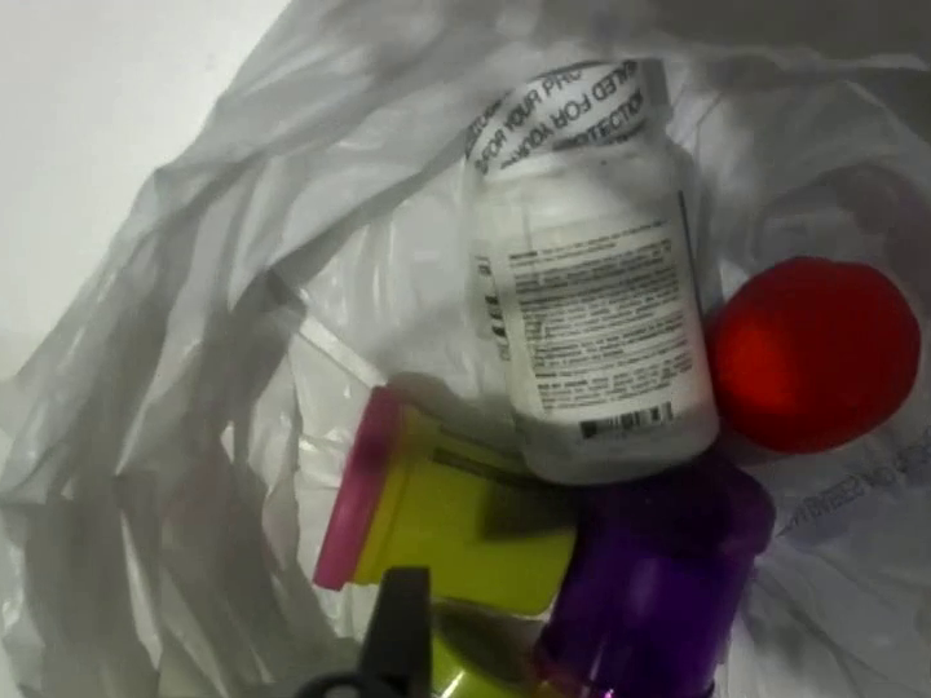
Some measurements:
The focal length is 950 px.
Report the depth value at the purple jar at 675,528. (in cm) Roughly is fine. The purple jar at 675,528 is at a depth of 21 cm.
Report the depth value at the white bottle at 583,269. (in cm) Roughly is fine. The white bottle at 583,269 is at a depth of 18 cm.
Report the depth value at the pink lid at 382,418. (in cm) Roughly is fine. The pink lid at 382,418 is at a depth of 21 cm.
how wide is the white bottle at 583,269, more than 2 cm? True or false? True.
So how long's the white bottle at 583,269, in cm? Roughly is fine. From one end to the other, the white bottle at 583,269 is roughly 6 cm.
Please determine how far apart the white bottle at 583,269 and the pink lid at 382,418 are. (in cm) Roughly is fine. Straight-line distance, the white bottle at 583,269 to the pink lid at 382,418: 6 cm.
